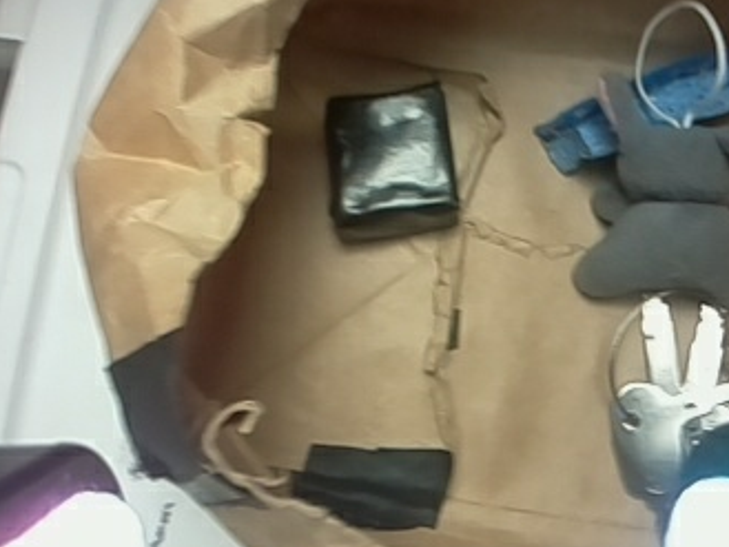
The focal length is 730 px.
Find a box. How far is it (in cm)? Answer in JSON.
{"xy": [388, 158], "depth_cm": 23.8}
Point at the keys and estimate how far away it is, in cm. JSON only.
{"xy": [674, 399], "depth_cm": 24.5}
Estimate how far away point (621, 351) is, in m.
0.253
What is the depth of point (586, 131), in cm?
24.1
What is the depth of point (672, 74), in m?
0.242
